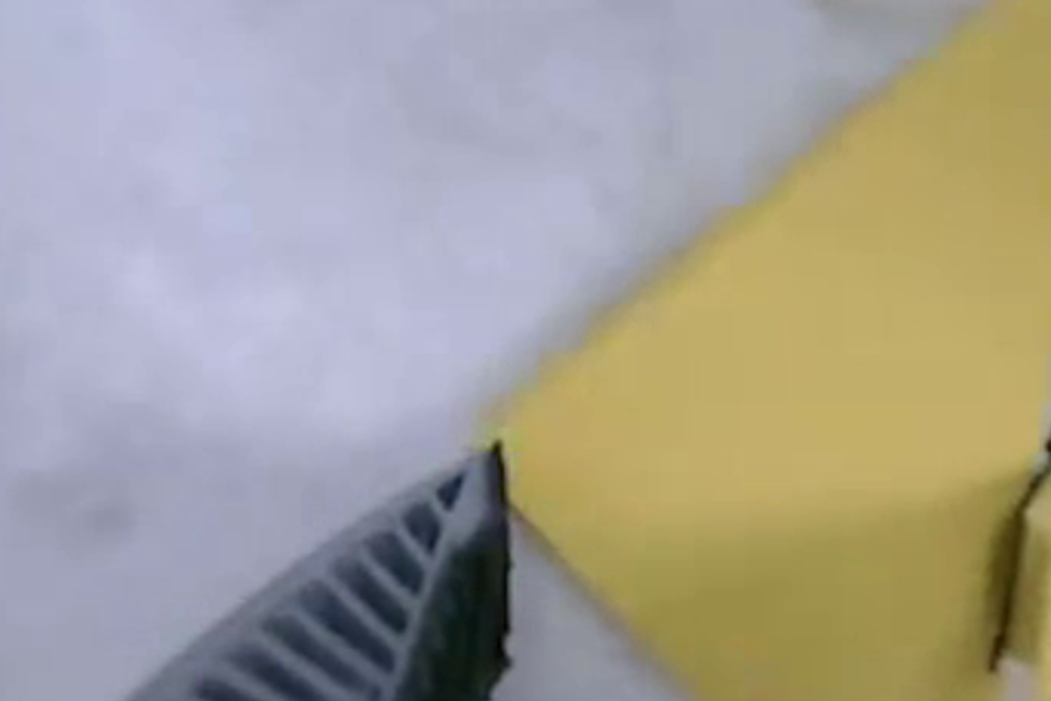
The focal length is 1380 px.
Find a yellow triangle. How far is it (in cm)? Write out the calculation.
Position in the image: (775, 462)
Edge pixels: (565, 359), (1040, 443)
Apparent size = √((1040 - 565)² + (443 - 359)²) = 482 px
True size ≈ 4.0 cm
Depth = focal length × true size / apparent size = 1380 × 4.0 / 482 = 11.5 cm
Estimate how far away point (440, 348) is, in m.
0.123
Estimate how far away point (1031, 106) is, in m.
0.108
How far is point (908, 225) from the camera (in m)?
0.110
